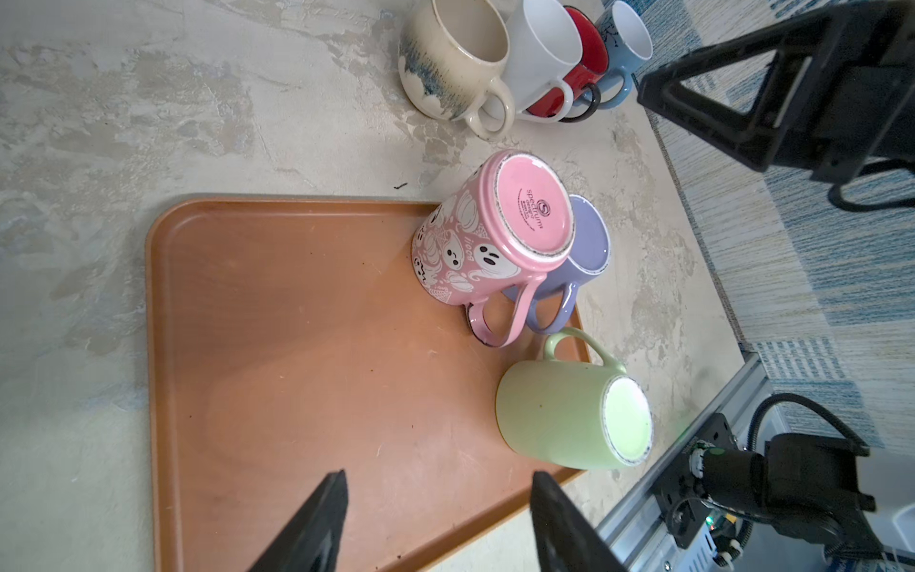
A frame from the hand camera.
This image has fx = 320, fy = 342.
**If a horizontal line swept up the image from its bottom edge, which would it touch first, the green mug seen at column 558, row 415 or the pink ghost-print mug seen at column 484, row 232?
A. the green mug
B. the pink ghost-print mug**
A

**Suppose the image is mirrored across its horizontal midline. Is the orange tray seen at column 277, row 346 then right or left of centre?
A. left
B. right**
A

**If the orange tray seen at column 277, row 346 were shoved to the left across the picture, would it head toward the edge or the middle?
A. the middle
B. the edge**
B

